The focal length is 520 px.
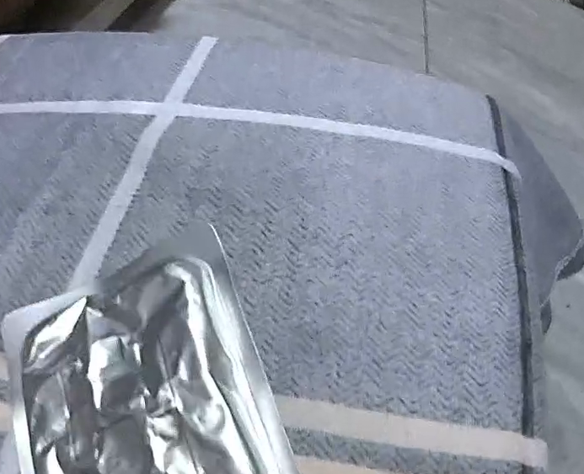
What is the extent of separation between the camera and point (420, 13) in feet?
2.753

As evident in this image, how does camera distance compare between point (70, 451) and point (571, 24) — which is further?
point (571, 24)

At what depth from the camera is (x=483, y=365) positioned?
0.445 feet

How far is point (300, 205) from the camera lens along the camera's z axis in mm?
167

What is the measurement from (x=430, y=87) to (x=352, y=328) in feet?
0.439

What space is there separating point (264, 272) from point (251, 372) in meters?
0.033

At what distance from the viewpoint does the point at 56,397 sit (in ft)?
0.382

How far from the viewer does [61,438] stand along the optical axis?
10.9 centimetres

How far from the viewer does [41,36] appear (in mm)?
237

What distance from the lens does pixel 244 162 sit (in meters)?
0.178

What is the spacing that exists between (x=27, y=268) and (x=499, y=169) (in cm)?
17.2

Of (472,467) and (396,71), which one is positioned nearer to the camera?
(472,467)

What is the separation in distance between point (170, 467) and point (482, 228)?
12.6 cm

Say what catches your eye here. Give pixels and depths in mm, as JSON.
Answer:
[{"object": "foil blister pack", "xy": [155, 444], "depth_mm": 111}]

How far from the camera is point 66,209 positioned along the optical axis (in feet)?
0.525

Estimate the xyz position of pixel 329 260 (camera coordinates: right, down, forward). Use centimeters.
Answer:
(1.1, 0.7, 15.4)

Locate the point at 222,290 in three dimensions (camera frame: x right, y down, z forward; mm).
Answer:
(-19, 15, 143)

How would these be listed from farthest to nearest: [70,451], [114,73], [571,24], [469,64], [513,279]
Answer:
[571,24] > [469,64] > [114,73] > [513,279] > [70,451]
